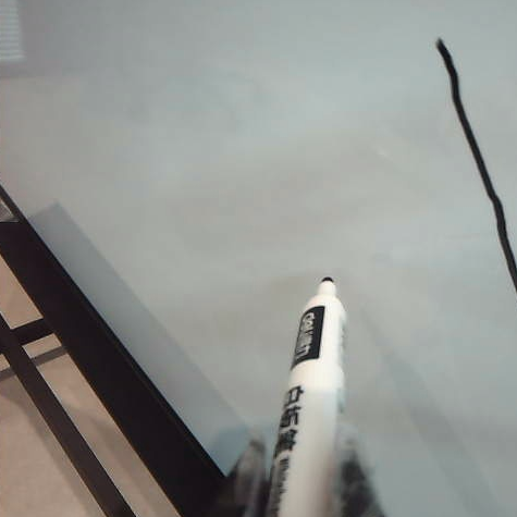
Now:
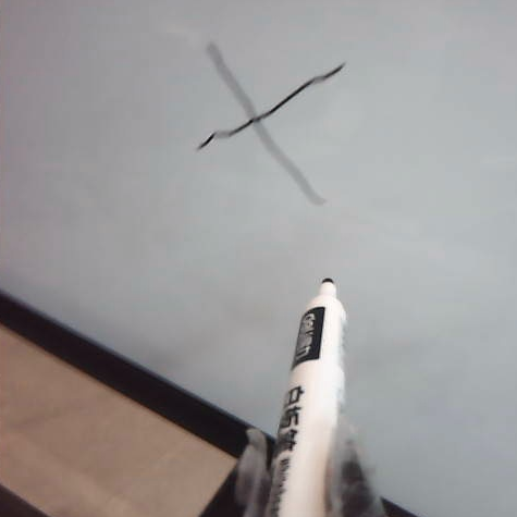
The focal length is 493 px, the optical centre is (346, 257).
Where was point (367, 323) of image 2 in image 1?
out of view
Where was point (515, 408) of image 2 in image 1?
out of view
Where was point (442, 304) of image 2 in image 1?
out of view
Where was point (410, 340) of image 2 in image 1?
out of view
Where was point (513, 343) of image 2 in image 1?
out of view
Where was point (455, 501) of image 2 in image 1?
out of view
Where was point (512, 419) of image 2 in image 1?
out of view
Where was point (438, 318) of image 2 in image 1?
out of view
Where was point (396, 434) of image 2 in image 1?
out of view
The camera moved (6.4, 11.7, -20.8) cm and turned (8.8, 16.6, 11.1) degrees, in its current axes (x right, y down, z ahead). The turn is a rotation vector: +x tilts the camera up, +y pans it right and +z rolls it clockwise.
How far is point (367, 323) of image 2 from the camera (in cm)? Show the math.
Match in image 1: out of view, so can't triangulate
Depth by eye ~ 37.8 cm
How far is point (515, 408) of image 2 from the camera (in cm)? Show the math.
Match in image 1: out of view, so can't triangulate
Depth by eye ~ 35.5 cm
